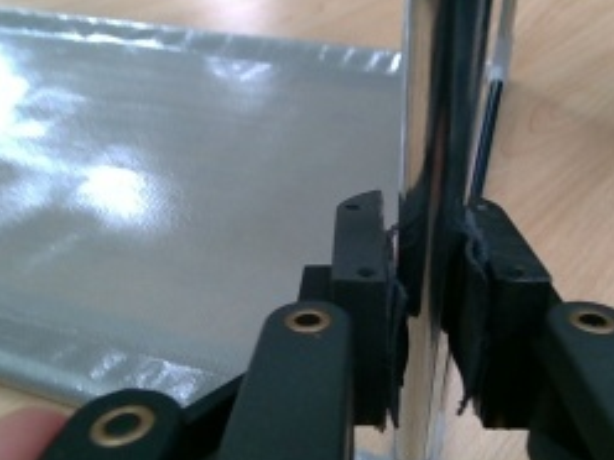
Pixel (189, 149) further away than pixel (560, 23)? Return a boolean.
false
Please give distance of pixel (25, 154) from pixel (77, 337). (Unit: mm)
~136 millimetres
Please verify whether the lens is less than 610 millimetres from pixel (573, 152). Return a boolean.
true
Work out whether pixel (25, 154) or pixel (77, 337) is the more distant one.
pixel (25, 154)
